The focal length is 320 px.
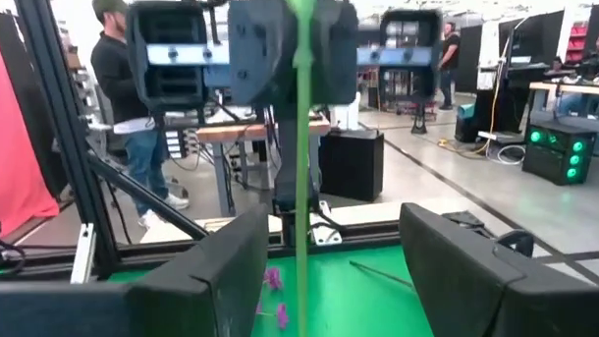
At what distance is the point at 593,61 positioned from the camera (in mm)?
2765

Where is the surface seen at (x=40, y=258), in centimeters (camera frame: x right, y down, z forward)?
(-51.0, 17.8, 62.4)

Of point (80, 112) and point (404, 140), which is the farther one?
point (404, 140)

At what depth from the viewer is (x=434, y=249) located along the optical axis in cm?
8.2

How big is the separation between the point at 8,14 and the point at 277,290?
3731mm

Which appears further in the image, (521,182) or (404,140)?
(404,140)

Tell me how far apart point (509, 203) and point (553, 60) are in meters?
1.81

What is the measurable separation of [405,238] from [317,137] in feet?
5.76

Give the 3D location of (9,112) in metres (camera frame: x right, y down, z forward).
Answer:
(-2.450, -0.472, 2.670)

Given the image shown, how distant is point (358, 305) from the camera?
1.557 feet

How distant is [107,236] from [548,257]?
221.7 centimetres

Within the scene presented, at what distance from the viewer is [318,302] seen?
1.597 ft

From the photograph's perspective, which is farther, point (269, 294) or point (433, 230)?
point (269, 294)

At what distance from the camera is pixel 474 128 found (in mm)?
3761

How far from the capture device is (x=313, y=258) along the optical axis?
1.932ft

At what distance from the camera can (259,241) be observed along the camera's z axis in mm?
89

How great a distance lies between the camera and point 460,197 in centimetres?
262.5

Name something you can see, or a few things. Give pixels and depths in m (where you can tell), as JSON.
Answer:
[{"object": "person", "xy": [130, 102], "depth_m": 2.082}, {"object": "upright stem", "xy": [301, 160]}]
